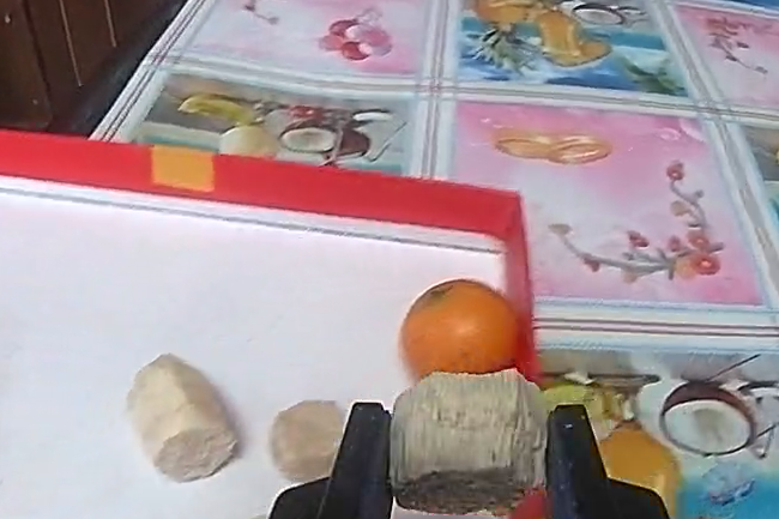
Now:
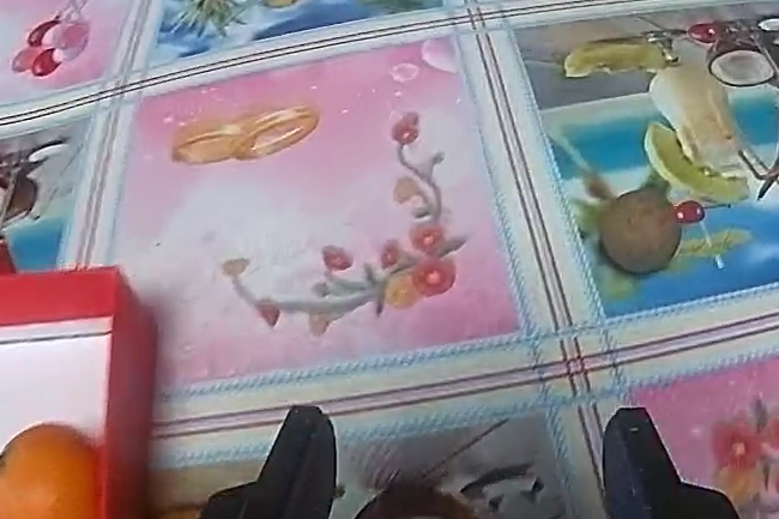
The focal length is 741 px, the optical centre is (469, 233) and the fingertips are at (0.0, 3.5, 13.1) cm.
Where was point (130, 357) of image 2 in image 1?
[520, 261]
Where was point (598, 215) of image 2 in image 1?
out of view
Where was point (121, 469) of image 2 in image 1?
[521, 328]
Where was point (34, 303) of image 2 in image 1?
[425, 206]
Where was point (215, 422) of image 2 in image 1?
[563, 323]
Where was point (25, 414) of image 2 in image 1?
[437, 274]
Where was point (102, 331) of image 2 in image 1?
[480, 243]
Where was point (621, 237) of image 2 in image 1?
out of view
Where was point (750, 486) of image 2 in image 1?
out of view
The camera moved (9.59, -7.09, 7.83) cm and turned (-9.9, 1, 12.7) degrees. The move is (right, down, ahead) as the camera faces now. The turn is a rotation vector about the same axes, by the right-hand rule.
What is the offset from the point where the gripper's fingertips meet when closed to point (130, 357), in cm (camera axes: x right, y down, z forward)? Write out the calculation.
Match in image 1: (520, 261)
Lens distortion: too large to triangulate
Estimated depth ≈ 17.5 cm
Right of the camera ≈ -8.8 cm
Down from the camera ≈ 3.2 cm
From the fingertips = (right, down, depth) - fingertips = (-8.8, 3.2, 17.5) - (0.0, 3.5, 13.1) = (-8.8, -0.3, 4.4) cm
Is that point where the fingertips would close? no
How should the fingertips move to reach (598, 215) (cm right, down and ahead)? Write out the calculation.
Match in image 1: out of view, so can't triangulate
Estimated depth ≈ 22.0 cm
Right of the camera = (x - centre x) × depth / focal length = (598 - 469) × 22.0 / 741 = 3.8 cm
Down from the camera = (y - centre y) × depth / focal length = (215 - 233) × 22.0 / 741 = -0.5 cm
From the fingertips = (right, down, depth) - fingertips = (3.8, -0.5, 22.0) - (0.0, 3.5, 13.1) = (3.8, -4.0, 8.9) cm
Is that point where the fingertips would close? no
